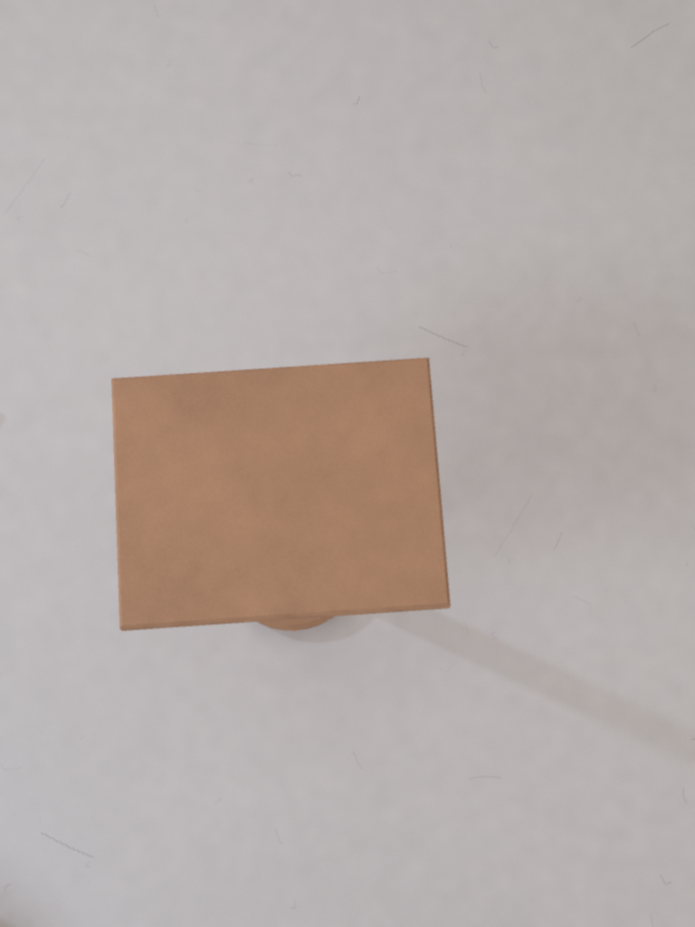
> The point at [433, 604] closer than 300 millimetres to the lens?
nope
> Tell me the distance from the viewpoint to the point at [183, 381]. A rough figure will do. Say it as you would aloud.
five hundred twenty-three millimetres
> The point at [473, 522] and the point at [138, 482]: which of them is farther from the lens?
the point at [473, 522]
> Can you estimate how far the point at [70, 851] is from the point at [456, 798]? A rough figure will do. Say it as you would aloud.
one hundred sixty-seven millimetres
